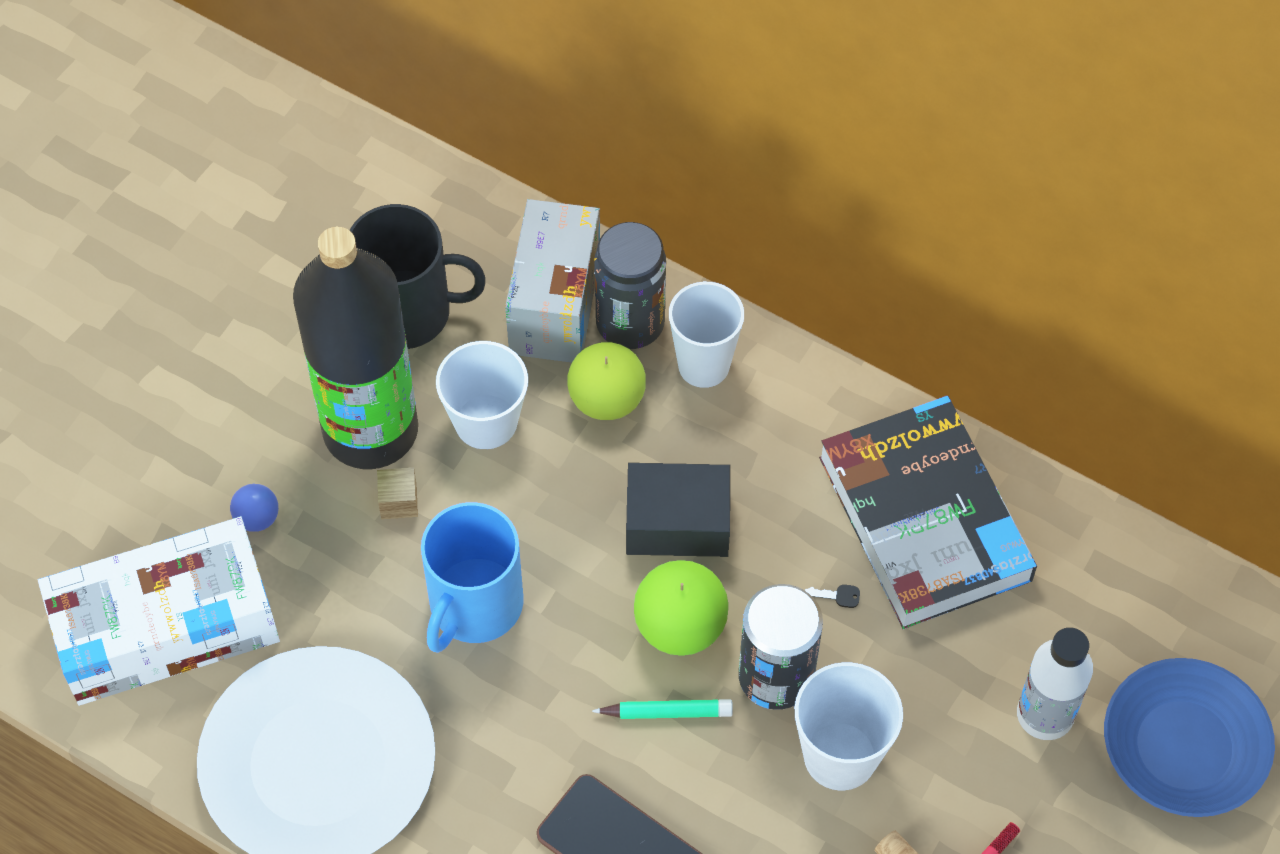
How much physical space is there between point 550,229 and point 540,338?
0.100m

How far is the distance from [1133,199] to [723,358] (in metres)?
0.388

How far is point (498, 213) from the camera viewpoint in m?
2.487

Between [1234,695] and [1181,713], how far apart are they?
0.047m

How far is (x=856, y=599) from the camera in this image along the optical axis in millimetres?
2290

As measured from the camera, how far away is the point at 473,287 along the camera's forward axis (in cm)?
239.1

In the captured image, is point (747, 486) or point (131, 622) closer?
point (131, 622)

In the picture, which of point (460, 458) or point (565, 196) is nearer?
point (460, 458)

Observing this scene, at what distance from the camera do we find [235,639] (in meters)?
2.237

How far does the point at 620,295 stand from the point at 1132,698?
0.571 metres

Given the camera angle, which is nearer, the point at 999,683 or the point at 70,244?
the point at 999,683

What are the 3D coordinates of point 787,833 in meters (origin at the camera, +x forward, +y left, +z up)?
(2.189, -0.124, -0.342)

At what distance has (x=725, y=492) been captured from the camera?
2286 mm

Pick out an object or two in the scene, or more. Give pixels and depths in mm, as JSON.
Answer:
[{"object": "can", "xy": [779, 645], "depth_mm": 2139}, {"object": "bottle", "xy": [356, 353], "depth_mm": 2173}]

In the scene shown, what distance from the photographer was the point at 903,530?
228.9cm

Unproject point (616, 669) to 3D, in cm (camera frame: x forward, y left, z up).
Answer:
(226.0, 2.0, -21.1)

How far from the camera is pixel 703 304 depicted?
236.4cm

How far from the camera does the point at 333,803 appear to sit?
86.46 inches
